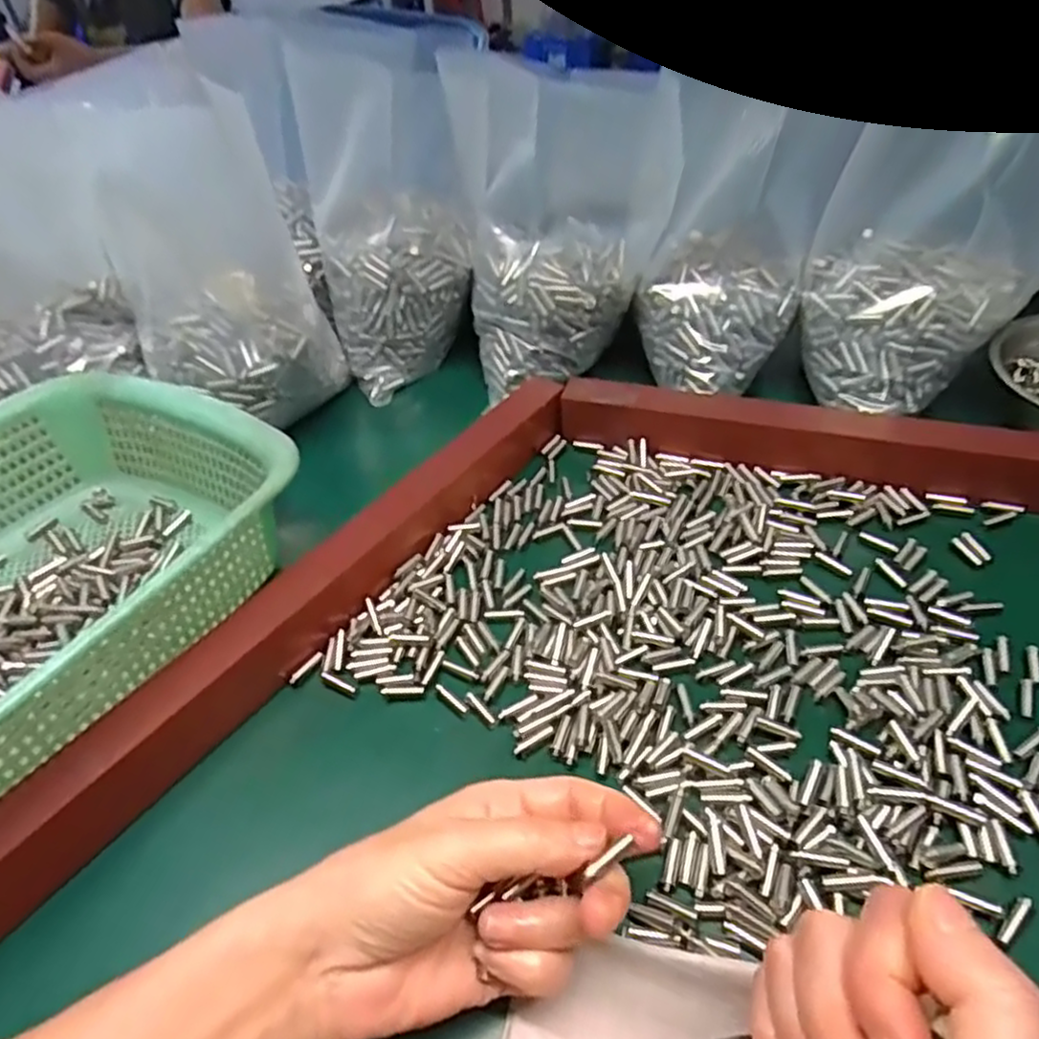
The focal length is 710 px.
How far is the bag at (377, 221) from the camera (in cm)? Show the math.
Endpoints: (310, 45), (384, 406)
Real size ≈ 27.7 cm
Size in pixels = √((384 - 310)² + (406 - 45)²) = 369 px
Depth = focal length × real size / size in pixels = 710 × 27.7 / 369 = 53.3 cm
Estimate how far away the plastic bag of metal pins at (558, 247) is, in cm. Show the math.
Endpoints: (445, 49), (495, 405)
Real size ≈ 24.7 cm
Size in pixels = √((495 - 445)² + (405 - 49)²) = 359 px
Depth = focal length × real size / size in pixels = 710 × 24.7 / 359 = 48.8 cm
